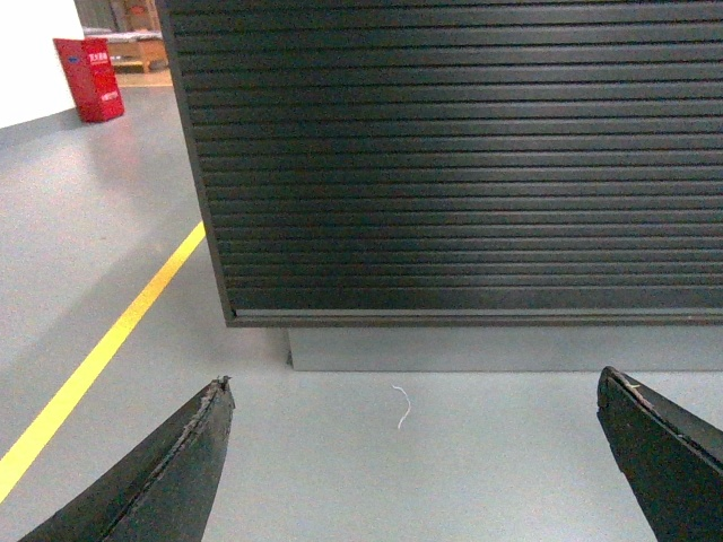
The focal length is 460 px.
**What's the z-distance of the point at (336, 328) from the camera? [cm]**
80.4 centimetres

**Give an estimate of the distance between the point at (507, 285) and the point at (334, 57). [cm]**
43.6 centimetres

**The point at (246, 129) from the point at (349, 137), distance? [cm]**
14.5 centimetres

